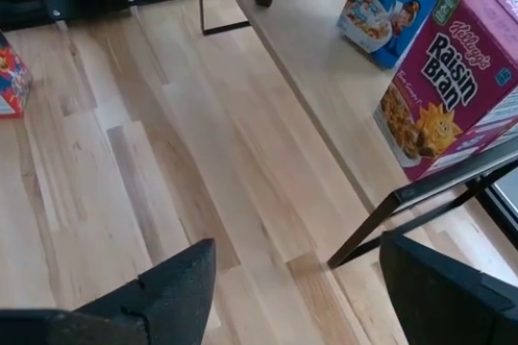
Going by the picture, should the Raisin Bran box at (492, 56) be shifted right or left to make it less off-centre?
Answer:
Left.
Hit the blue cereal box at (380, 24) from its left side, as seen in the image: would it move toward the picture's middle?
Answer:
No.
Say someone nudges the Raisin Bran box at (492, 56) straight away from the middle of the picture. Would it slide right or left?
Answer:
Right.
